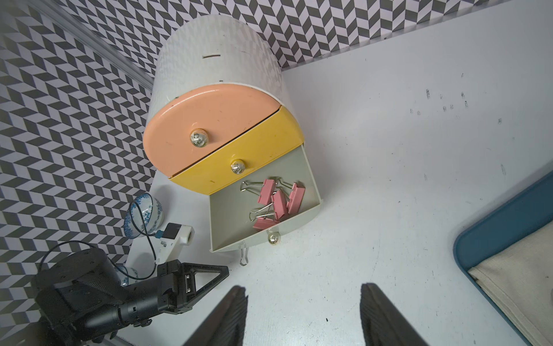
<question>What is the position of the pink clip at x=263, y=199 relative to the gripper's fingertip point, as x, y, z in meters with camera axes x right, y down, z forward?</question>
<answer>[-0.045, -0.012, 0.290]</answer>
